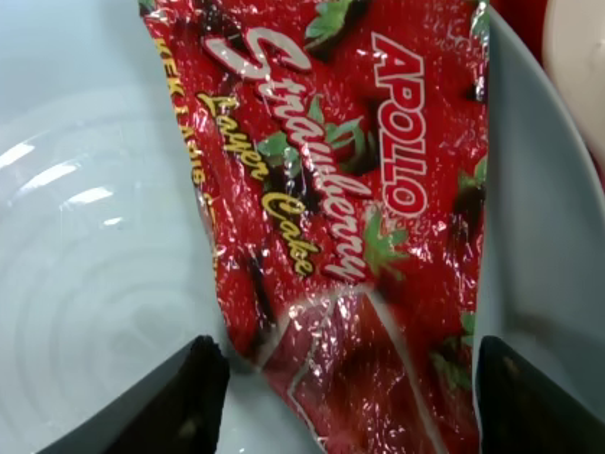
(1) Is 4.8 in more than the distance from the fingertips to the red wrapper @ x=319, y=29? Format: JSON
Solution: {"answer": true}
